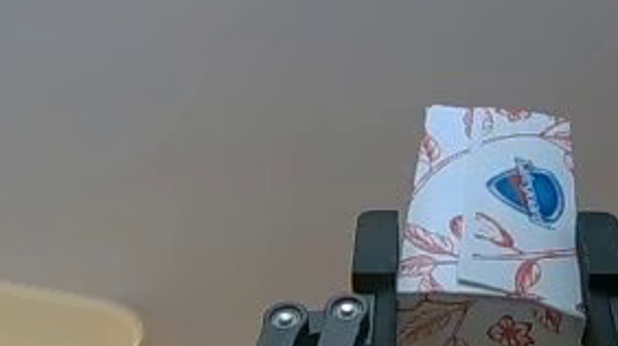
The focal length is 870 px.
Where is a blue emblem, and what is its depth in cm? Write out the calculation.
Location: (531, 191)
Edge pixels: (503, 171), (563, 211)
Span in the image = sqrt((563 - 503)^2 + (211 - 171)^2) = 72 px
Real span ≈ 1.5 cm
Depth = focal length * real span / span in the image = 870 * 1.5 / 72 = 18.1 cm
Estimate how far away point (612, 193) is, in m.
0.408
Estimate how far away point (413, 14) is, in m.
0.413
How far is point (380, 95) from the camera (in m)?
0.425
